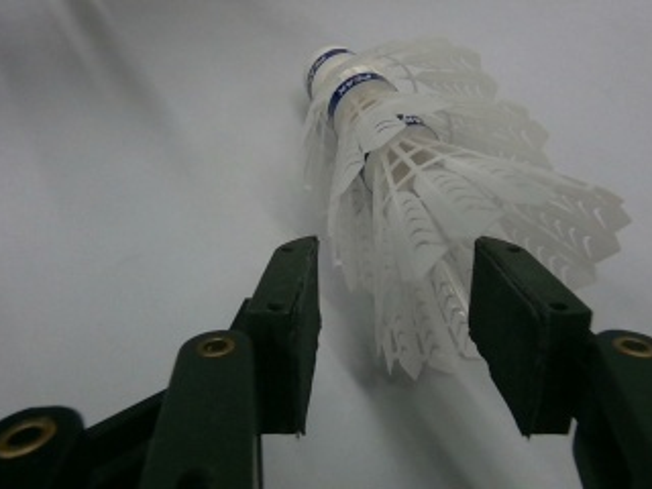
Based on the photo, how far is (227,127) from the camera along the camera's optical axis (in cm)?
18.3

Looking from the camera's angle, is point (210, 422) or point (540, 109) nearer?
point (210, 422)

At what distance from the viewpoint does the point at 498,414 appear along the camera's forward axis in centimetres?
11.3

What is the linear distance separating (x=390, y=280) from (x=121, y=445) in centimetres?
5.6

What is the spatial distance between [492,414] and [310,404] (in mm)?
48

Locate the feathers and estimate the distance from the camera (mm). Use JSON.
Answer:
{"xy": [416, 174], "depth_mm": 91}

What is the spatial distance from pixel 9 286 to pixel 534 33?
10.09 inches

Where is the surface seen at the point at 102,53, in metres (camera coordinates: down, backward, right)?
(-0.089, -0.214, -0.104)

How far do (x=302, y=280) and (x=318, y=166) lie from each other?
8.2 cm

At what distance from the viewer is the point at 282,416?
74mm

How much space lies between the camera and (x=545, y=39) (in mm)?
223

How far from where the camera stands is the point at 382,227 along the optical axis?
105mm

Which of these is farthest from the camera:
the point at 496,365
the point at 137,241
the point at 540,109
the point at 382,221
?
the point at 540,109

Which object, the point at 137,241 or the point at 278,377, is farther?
the point at 137,241

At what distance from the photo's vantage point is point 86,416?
115 millimetres

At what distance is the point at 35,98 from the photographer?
7.63 inches

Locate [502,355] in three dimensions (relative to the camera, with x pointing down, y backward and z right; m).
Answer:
(0.021, -0.081, 0.033)

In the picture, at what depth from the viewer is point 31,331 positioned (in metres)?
0.130
